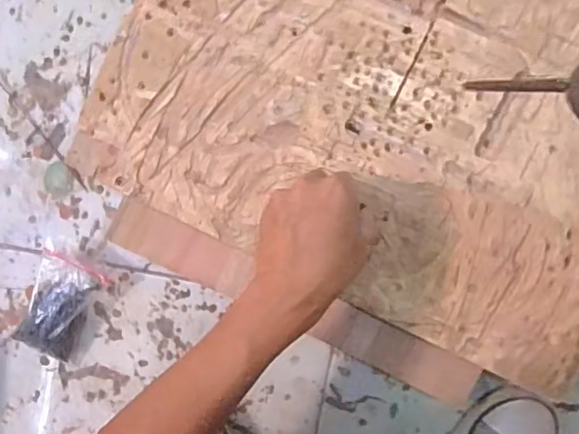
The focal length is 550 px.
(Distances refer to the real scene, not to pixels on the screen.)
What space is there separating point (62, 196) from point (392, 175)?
0.321 meters

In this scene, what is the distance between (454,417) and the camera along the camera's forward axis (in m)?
0.570

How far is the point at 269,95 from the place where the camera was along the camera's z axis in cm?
50.3

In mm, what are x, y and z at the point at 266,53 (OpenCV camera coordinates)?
(-25, -141, 505)

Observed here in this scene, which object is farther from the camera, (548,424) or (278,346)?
(548,424)

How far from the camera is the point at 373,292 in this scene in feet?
1.653

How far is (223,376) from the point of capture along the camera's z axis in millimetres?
363

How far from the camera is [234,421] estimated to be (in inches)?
21.35

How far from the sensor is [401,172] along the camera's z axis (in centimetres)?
51.5

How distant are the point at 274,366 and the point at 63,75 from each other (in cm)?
36.8

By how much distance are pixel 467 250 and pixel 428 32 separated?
19.1 centimetres

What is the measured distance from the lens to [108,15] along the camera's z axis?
556 mm

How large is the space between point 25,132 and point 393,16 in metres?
0.364

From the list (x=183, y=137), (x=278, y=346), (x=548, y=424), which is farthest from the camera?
(x=548, y=424)

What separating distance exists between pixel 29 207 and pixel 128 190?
12.8 centimetres

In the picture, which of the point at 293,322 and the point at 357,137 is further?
the point at 357,137

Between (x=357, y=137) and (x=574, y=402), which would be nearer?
(x=357, y=137)

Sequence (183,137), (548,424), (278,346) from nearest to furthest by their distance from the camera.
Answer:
(278,346) → (183,137) → (548,424)

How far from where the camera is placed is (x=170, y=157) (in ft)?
1.618

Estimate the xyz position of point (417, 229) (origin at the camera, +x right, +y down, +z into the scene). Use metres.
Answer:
(0.108, 0.014, 0.514)

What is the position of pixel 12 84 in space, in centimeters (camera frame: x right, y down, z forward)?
(-28.4, -13.7, 53.6)

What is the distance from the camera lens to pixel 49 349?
1.674 ft

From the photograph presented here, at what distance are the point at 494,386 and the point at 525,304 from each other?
10.7 cm
